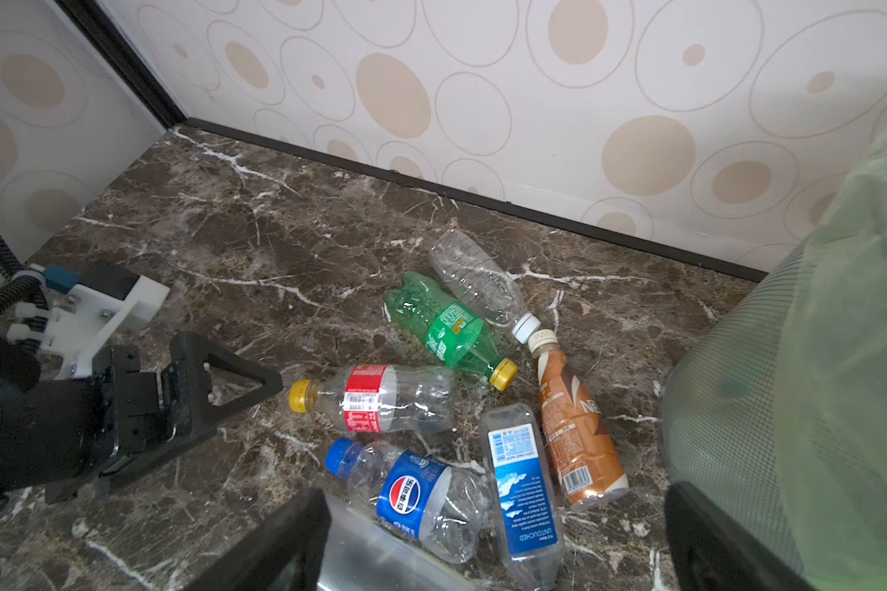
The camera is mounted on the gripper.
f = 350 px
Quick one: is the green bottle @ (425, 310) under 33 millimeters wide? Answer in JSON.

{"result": false}

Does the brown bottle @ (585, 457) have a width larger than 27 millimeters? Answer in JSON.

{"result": true}

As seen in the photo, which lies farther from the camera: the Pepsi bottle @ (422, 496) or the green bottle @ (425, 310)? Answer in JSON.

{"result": "green bottle"}

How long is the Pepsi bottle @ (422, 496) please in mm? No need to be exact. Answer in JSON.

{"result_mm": 156}

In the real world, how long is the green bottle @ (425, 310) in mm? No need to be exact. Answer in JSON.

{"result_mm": 150}

